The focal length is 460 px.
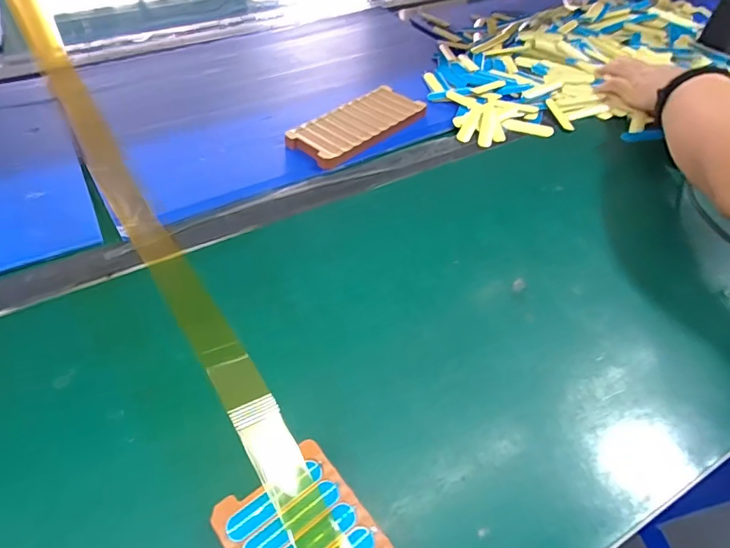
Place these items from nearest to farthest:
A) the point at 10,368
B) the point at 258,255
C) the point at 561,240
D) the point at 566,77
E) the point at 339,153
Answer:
the point at 10,368 < the point at 258,255 < the point at 561,240 < the point at 339,153 < the point at 566,77

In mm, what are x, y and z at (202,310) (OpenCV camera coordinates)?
(-111, 25, 308)

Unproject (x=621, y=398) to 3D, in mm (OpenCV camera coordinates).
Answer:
(187, 92, 356)

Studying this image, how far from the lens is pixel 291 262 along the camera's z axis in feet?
1.36

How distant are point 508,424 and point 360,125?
0.37 meters

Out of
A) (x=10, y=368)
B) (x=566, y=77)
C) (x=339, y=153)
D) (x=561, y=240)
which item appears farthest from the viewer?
(x=566, y=77)

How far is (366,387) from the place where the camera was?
33.9cm

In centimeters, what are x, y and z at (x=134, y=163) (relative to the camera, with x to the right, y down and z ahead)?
(-24.2, -11.6, 46.8)

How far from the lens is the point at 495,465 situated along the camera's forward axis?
1.008ft

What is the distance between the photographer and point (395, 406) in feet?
1.09

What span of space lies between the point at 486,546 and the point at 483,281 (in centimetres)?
21.1

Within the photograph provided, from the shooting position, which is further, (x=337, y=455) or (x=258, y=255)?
(x=258, y=255)

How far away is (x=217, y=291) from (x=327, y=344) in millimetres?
103

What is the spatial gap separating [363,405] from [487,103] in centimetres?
45.3

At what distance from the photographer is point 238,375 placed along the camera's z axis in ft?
0.92

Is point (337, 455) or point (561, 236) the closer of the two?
point (337, 455)

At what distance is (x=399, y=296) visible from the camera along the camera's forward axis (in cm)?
39.4

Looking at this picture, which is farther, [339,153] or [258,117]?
[258,117]

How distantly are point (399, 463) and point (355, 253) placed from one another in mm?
187

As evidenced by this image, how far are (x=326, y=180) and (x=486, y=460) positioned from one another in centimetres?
31.1

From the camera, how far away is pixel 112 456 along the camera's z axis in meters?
0.29

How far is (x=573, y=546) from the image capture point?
28.6cm

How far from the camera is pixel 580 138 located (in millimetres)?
592
